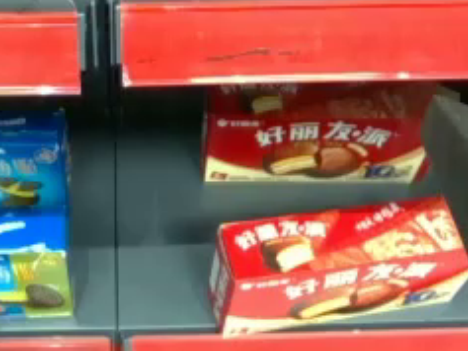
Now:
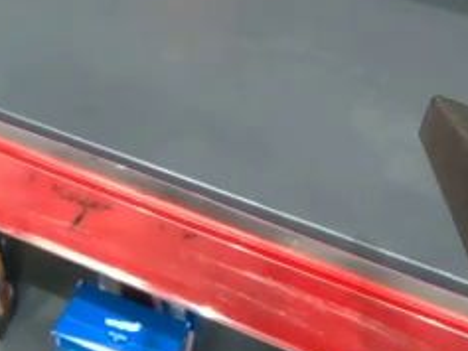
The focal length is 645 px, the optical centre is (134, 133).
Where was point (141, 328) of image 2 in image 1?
out of view
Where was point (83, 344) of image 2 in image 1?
out of view
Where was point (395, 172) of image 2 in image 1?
out of view
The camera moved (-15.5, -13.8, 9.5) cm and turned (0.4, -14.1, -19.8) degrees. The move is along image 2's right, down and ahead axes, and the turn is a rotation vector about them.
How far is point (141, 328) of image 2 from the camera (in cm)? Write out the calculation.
In image 1: out of view, so can't triangulate
Estimated depth ≈ 48.9 cm
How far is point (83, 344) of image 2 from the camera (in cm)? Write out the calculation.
In image 1: out of view, so can't triangulate
Estimated depth ≈ 48.1 cm
